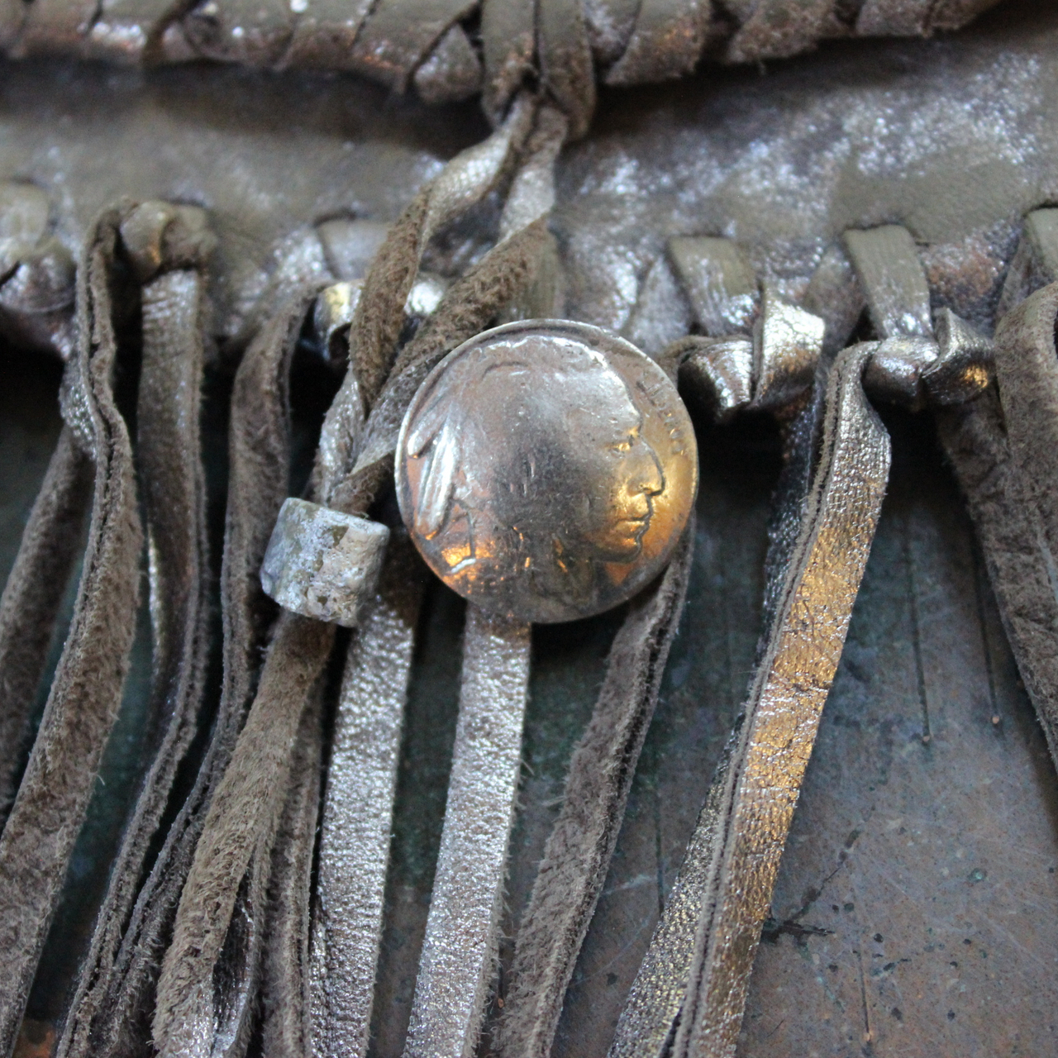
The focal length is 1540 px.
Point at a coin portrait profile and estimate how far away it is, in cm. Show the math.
Pixel: (547, 469)
Edges: (525, 619), (569, 324)
Size in the image = sqrt((569 - 525)^2 + (619 - 324)^2) = 298 px
Physical size: about 2.1 cm
Distance from the camera = focal length * physical size / size in the image = 1540 * 2.1 / 298 = 10.9 cm
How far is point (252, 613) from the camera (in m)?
0.113
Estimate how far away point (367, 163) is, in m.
0.131
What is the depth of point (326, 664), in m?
0.114
